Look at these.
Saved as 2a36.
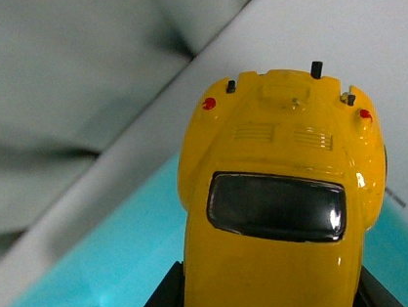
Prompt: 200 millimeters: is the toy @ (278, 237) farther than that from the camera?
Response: no

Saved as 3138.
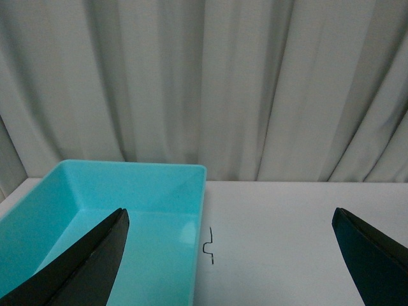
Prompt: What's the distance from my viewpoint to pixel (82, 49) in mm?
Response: 386 millimeters

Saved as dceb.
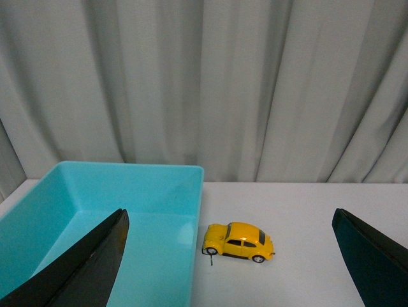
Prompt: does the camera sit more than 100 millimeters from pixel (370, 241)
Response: no

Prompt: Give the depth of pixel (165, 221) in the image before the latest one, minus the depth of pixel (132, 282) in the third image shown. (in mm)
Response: 96 millimeters

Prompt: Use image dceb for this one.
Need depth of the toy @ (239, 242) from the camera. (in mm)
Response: 369 millimeters

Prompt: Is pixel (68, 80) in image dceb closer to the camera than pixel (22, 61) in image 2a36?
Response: no

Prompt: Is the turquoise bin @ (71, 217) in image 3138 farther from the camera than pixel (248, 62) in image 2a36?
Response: yes

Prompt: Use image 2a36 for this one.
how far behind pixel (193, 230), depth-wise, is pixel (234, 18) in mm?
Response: 270 millimeters

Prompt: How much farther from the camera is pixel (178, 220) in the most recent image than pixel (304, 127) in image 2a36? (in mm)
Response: 371 millimeters

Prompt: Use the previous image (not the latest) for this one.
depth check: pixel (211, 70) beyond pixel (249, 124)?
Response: no

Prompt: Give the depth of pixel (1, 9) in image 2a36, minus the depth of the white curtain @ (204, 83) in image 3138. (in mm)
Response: -240 millimeters

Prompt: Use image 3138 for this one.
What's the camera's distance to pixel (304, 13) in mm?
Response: 359 millimeters

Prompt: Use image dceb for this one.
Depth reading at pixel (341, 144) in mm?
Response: 505 millimeters

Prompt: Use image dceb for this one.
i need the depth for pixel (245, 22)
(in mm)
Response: 371 millimeters

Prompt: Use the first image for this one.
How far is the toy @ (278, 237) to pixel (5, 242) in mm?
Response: 360 millimeters

